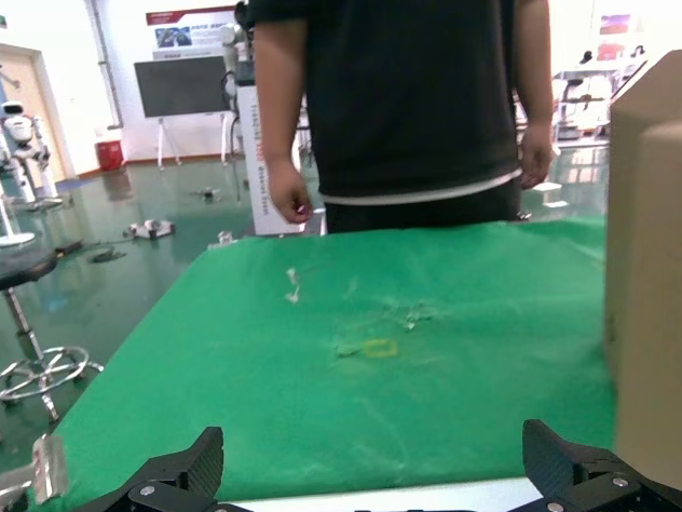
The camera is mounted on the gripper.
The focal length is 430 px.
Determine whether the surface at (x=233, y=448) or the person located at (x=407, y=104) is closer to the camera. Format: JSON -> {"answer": "surface at (x=233, y=448)"}
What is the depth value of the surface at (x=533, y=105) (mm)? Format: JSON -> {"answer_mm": 848}
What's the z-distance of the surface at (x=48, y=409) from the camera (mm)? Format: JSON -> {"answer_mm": 1483}
